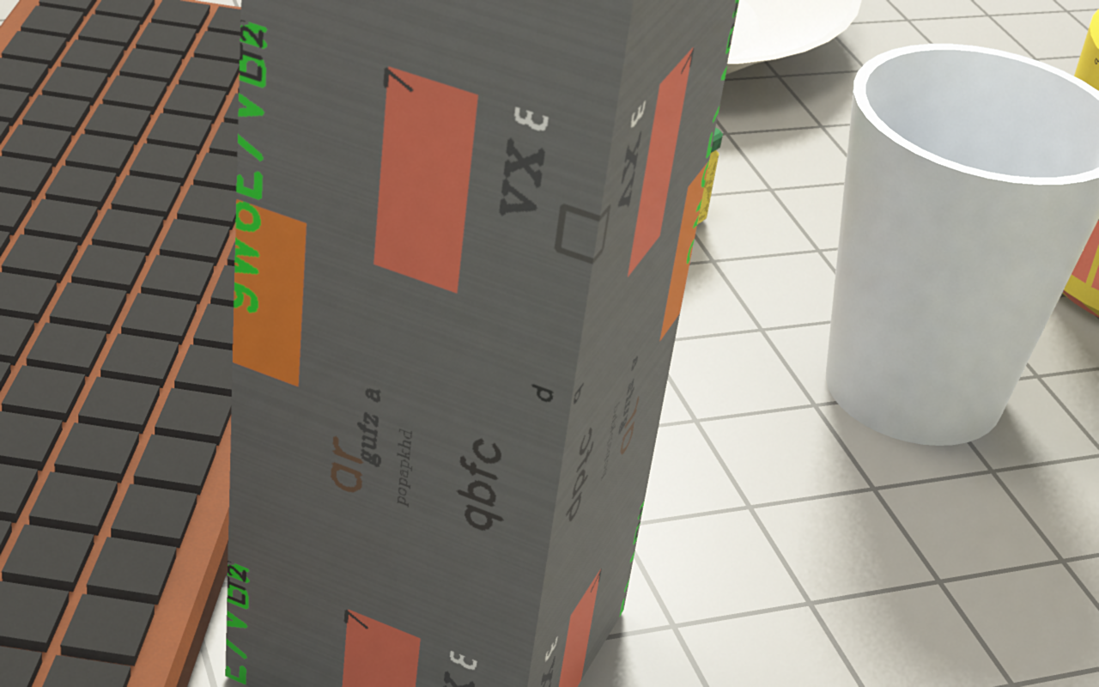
Could you tell me how far apart the cup at (956,234) and the spot at (905,337) really are in cm? Reply in plain English.
Around 3.8 centimeters.
Estimate the distance between the camera and the cup at (956,234). Answer in cm. Reply in plain English.
Roughly 48.0 centimeters from the viewpoint.
Looking at this photo, what's the depth of the spot at (367,555) in cm? Reply in plain English.
It's roughly 39.0 centimeters from the lens.
Which is more close to camera, the spot at (223,224) or the spot at (266,583)? Reply in plain English.
the spot at (266,583)
Is the camera closer to the spot at (553,681) than to the spot at (767,522)? Yes or no?
yes
I'd like the distance from the camera to the spot at (905,337). Answer in cm. Reply in plain English.
About 50.6 centimeters from the camera.
Estimate the camera's range to the spot at (140,389). Answer in cm. Reply in plain English.
I'd say 48.1 centimeters.
Distance of the spot at (767,522) relative to the spot at (140,389) in cm? Reply in plain English.
Looks like 16.2 centimeters.
